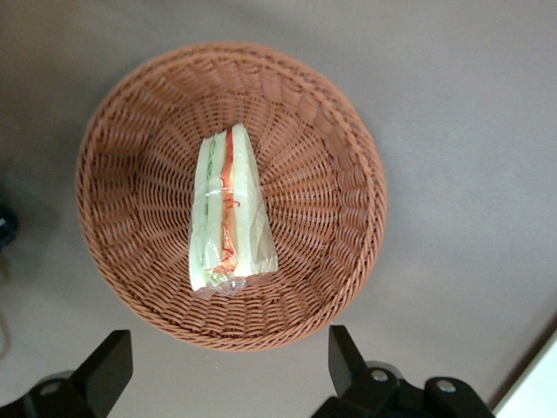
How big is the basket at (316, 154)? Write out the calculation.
True size ~ 29.0 cm
Edges: (77, 196), (385, 196)
Apparent size = 385 - 77 = 308 px
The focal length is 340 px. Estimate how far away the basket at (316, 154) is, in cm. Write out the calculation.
Depth = focal length * true size / apparent size = 340 * 29.0 / 308 = 32.0 cm
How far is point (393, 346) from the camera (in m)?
0.395
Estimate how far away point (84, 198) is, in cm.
32.2
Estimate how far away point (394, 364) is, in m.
0.400
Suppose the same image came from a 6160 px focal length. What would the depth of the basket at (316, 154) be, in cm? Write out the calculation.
Depth = focal length * true size / apparent size = 6160 * 29.0 / 308 = 580.0 cm
